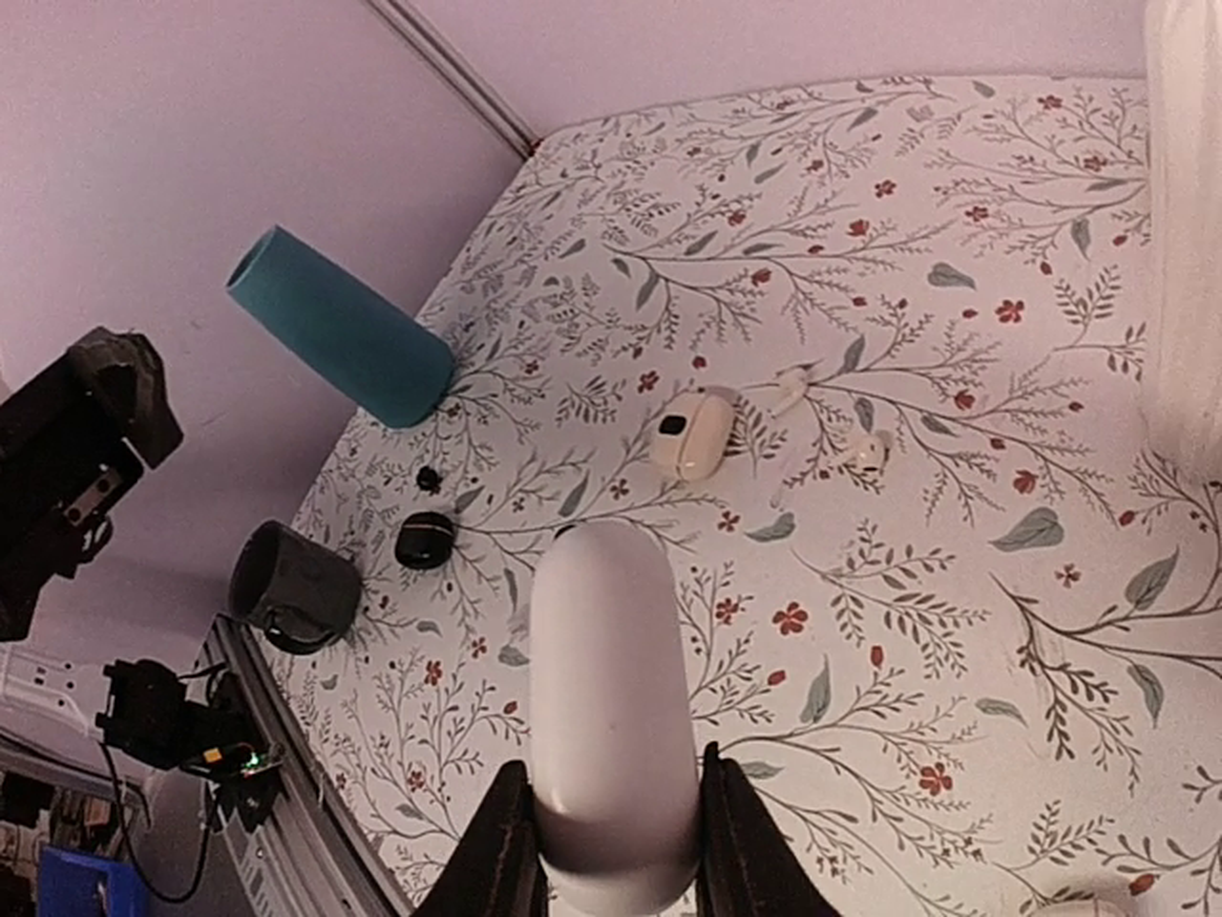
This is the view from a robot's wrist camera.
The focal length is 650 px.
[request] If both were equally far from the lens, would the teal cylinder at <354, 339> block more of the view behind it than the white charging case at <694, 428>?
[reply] Yes
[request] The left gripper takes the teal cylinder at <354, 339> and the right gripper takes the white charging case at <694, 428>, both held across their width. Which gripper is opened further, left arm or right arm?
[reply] Left arm
